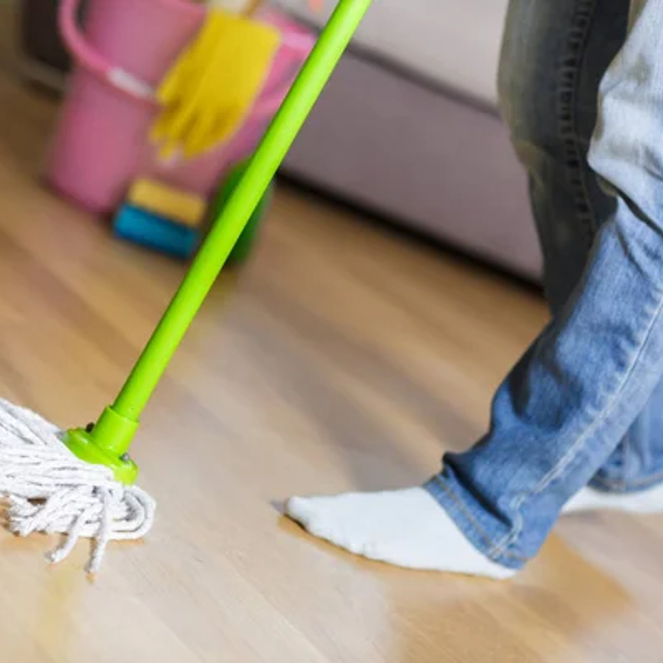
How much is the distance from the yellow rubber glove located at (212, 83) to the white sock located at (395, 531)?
0.84 m.

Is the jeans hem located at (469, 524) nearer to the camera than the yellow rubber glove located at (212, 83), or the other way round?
The jeans hem.

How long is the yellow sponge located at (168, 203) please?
0.10 m.

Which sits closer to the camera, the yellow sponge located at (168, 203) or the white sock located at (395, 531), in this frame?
The white sock.

